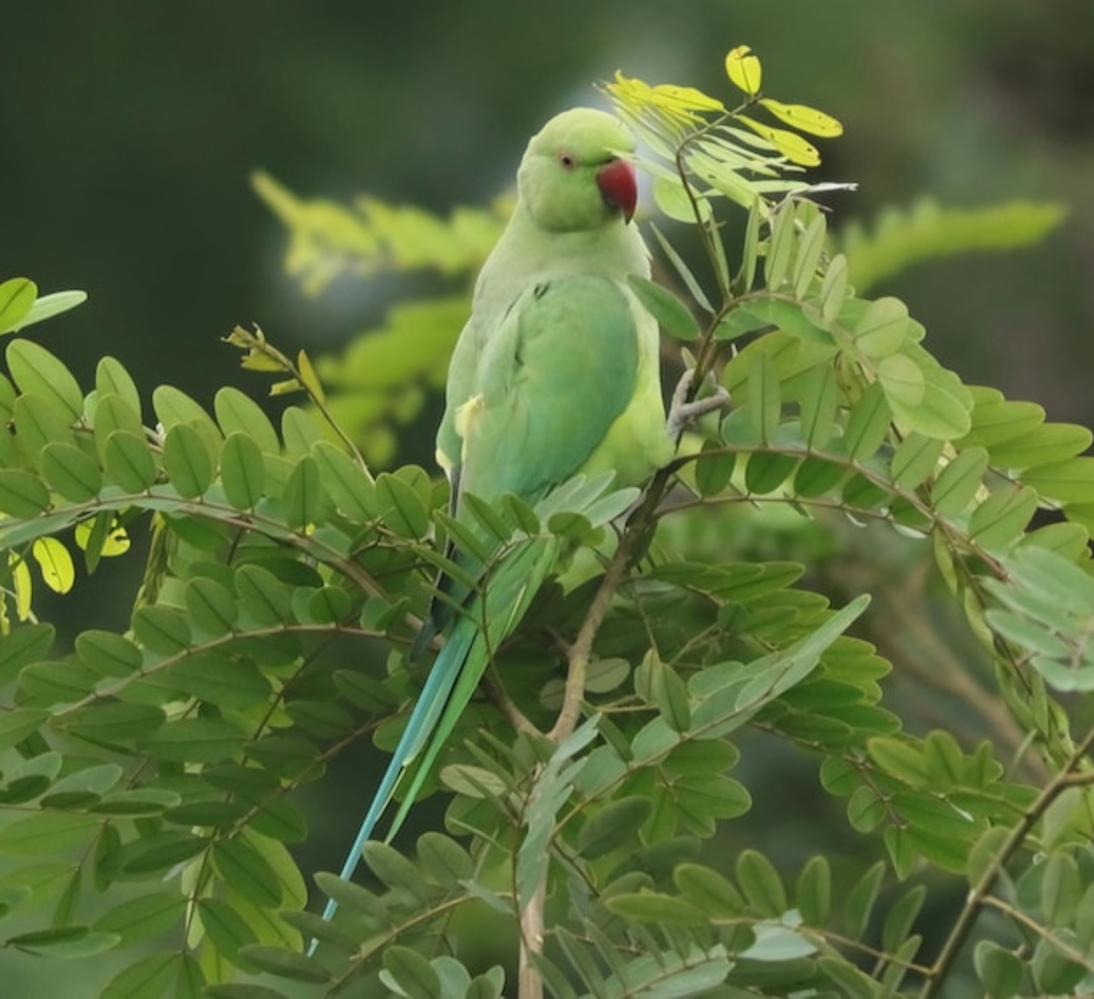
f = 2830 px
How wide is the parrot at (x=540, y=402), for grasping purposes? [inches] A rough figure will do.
around 4 in

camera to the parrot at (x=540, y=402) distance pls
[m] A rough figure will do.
around 1.19 m

